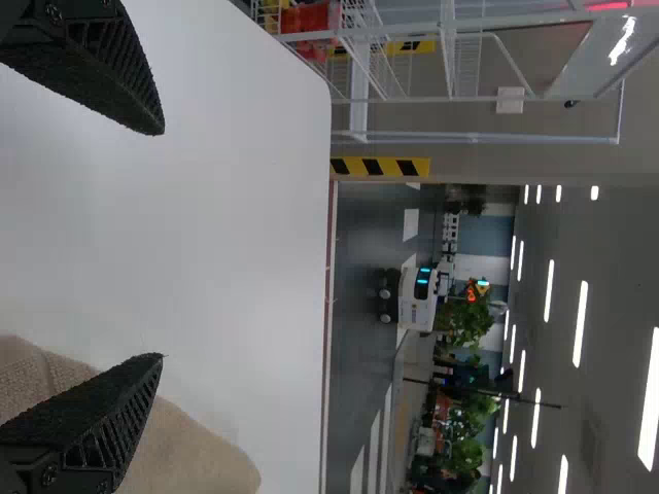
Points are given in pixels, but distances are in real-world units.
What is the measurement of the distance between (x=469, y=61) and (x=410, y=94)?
317 millimetres

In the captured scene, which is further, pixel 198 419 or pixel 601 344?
pixel 601 344

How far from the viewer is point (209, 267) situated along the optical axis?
1.144 feet

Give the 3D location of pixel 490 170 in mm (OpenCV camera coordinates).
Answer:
(804, -362, 2002)

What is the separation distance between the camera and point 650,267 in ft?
12.476

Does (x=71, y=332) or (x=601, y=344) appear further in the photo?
(x=601, y=344)

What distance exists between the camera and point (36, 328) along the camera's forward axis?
0.209 metres

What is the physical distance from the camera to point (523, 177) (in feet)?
6.601

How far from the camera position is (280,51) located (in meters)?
0.445

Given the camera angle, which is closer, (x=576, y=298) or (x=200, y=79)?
(x=200, y=79)

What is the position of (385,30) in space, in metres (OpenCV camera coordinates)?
(0.146, -0.549, 1.036)

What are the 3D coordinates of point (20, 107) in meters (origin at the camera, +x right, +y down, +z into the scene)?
(-0.150, -0.066, 0.194)

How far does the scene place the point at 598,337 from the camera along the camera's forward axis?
16.301 ft

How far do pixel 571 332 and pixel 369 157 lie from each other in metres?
5.464

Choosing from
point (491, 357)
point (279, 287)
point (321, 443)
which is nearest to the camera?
point (279, 287)

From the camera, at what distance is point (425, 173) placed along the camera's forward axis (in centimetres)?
211.4

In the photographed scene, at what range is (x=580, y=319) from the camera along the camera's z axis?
5.697 meters

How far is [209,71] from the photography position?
0.331m

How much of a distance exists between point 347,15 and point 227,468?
128.6 cm

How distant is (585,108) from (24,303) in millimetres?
2199

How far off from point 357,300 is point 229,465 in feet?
12.681

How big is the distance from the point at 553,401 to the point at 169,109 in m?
7.857

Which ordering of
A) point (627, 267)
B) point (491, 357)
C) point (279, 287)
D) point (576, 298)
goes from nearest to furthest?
point (279, 287), point (627, 267), point (576, 298), point (491, 357)
